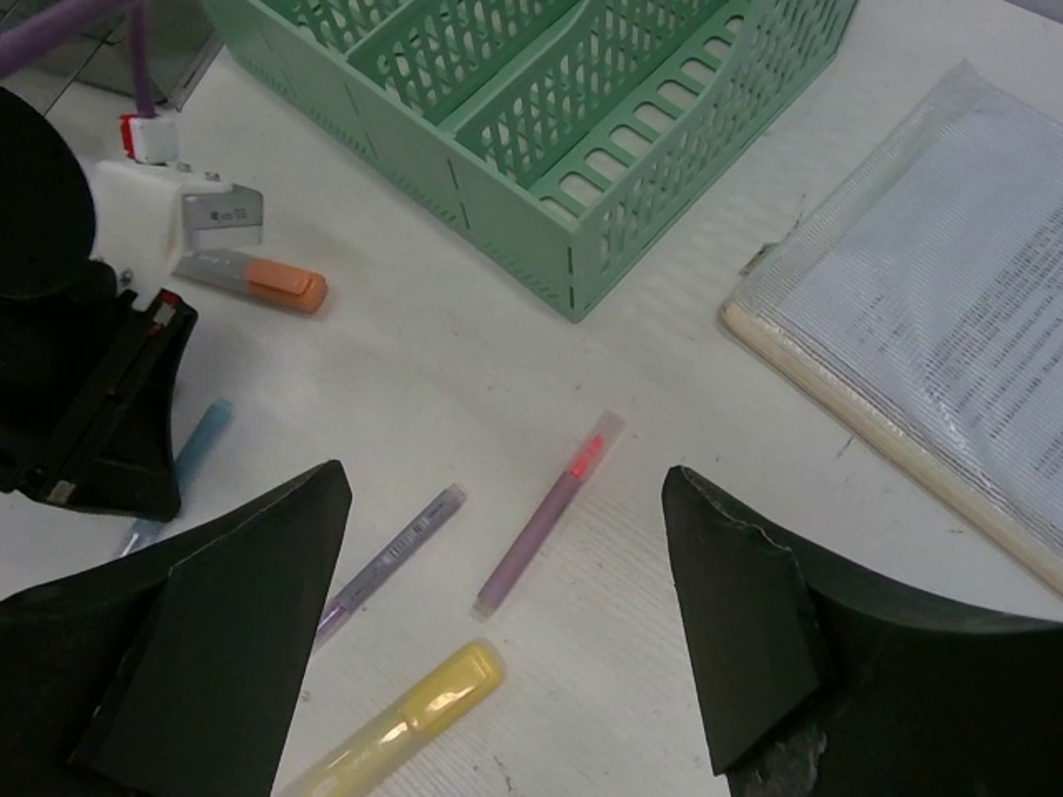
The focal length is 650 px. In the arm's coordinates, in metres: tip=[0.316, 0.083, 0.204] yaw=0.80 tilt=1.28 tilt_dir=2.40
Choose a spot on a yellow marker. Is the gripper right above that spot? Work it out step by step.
Yellow marker: pixel (352, 771)
Where the gripper would land: (543, 584)
Offset right in the image ≈ -0.085 m
Offset up in the image ≈ -0.083 m
Image right, in the arm's axes = (cos(yaw), sin(yaw)) = (cos(0.80), sin(0.80)) = (0.697, 0.717)
Image up, in the arm's axes = (-sin(yaw), cos(yaw)) = (-0.717, 0.697)
Move = offset right × image right + offset up × image up = -0.085 × (0.697, 0.717) + (-0.083) × (-0.717, 0.697) = (0.000, -0.119) m
Target = tip + move = (0.316, 0.083) + (0.000, -0.119) = (0.316, -0.036) m
Length of the move = √(0.000² + (-0.119)²) = 0.119 m
Lined up (within 0.02 m)? 0.119 ≥ 0.02, so no
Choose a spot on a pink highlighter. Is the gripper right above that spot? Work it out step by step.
Pink highlighter: pixel (529, 540)
Where the gripper would land: (543, 584)
Offset right in the image ≈ -0.008 m
Offset up in the image ≈ 0.021 m
Image right, in the arm's axes = (cos(yaw), sin(yaw)) = (cos(0.80), sin(0.80)) = (0.697, 0.717)
Image up, in the arm's axes = (-sin(yaw), cos(yaw)) = (-0.717, 0.697)
Move = offset right × image right + offset up × image up = -0.008 × (0.697, 0.717) + 0.021 × (-0.717, 0.697) = (-0.021, 0.009) m
Target = tip + move = (0.316, 0.083) + (-0.021, 0.009) = (0.295, 0.092) m
Length of the move = √((-0.021)² + 0.009²) = 0.023 m
Lined up (within 0.02 m)? 0.023 ≥ 0.02, so no
